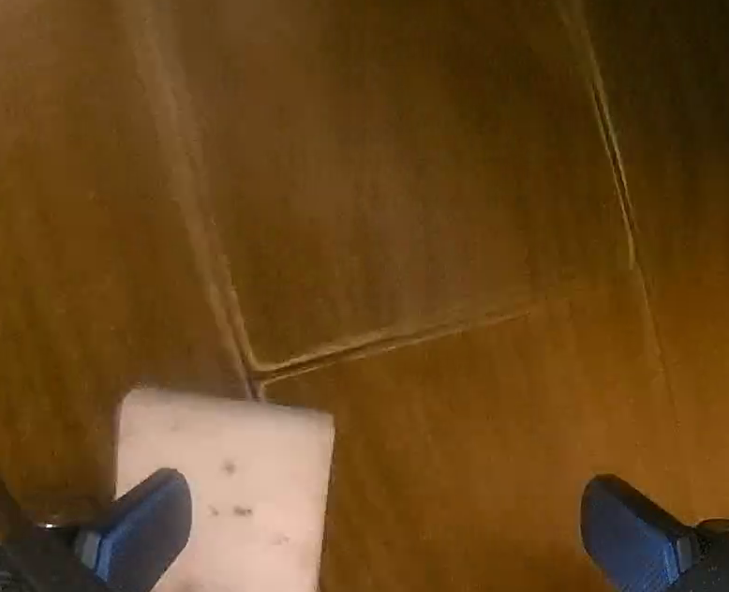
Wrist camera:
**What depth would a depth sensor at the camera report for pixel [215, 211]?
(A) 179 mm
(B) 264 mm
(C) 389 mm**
A

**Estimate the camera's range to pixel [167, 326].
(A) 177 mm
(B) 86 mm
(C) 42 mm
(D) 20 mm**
A

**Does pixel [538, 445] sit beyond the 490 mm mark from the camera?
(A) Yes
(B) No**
B

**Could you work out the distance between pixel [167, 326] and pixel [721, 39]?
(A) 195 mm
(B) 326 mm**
A

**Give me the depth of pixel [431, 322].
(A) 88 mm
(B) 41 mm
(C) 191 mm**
C

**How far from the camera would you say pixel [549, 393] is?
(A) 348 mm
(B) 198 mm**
B

